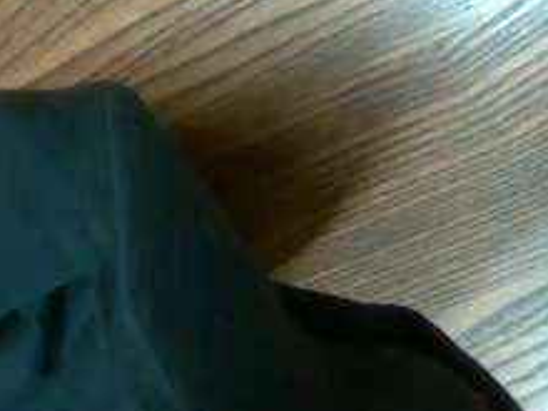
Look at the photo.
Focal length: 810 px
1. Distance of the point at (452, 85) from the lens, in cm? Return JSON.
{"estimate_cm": 28.3}
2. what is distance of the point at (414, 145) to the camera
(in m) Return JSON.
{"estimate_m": 0.293}
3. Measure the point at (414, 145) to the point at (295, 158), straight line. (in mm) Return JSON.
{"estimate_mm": 47}
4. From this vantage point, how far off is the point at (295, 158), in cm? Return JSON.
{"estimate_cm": 31.1}
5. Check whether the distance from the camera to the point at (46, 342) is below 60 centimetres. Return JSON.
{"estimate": true}
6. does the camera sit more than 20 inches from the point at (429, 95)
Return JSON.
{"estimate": false}
